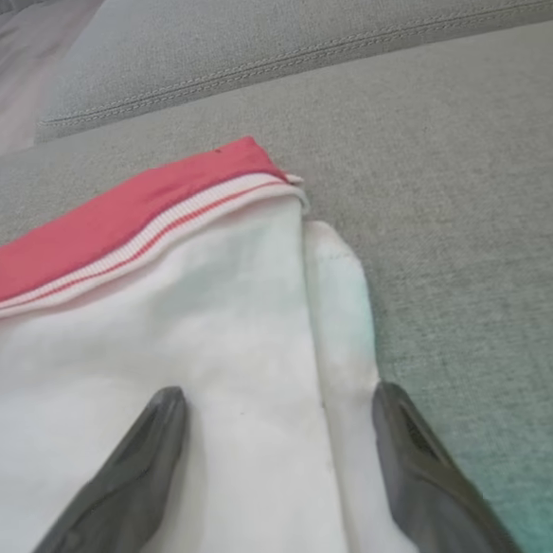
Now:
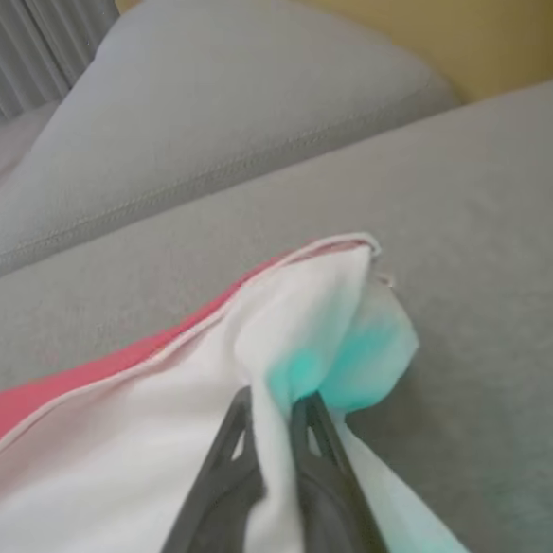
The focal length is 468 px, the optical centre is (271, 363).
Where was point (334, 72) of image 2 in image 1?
out of view
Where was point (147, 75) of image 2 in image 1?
out of view
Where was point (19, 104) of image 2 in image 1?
out of view
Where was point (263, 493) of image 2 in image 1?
moved
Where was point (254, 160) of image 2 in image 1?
[377, 39]
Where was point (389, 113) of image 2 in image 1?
[548, 5]
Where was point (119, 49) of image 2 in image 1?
out of view
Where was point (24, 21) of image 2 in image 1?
out of view
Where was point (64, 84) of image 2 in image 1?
out of view
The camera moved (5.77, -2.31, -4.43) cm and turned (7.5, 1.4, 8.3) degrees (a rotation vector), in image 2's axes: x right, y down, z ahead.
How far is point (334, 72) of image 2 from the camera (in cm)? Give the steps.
Same point in image 1: out of view, so can't triangulate
Depth by eye ≈ 48.3 cm
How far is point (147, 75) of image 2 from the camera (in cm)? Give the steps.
Same point in image 1: out of view, so can't triangulate
Depth by eye ≈ 70.2 cm
